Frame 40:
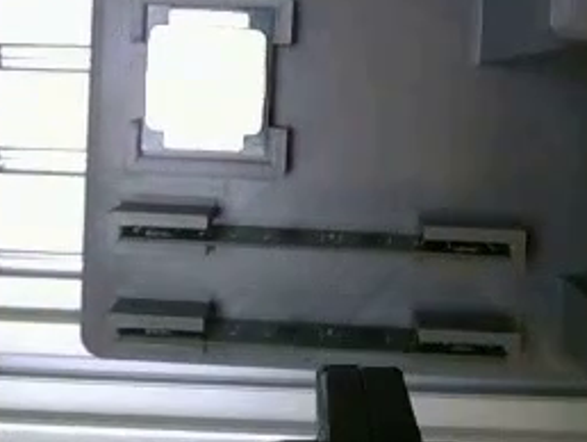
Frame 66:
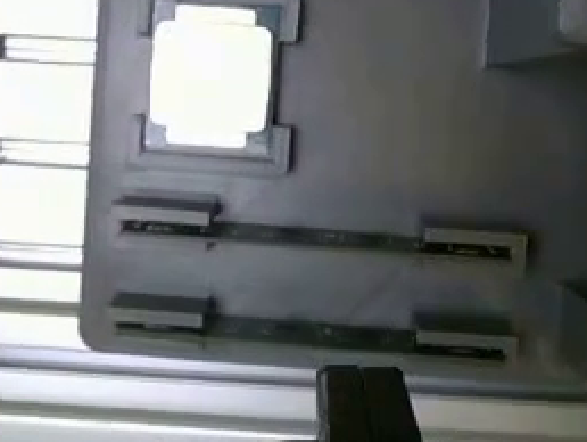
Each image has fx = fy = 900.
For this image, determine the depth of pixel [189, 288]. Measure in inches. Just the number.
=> 13.3
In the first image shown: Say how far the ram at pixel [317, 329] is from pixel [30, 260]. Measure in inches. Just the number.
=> 4.5
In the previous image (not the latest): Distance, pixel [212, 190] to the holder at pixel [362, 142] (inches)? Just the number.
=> 2.3
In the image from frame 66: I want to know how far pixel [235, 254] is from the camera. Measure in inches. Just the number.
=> 13.2
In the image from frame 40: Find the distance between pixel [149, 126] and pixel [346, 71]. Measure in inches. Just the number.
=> 2.9
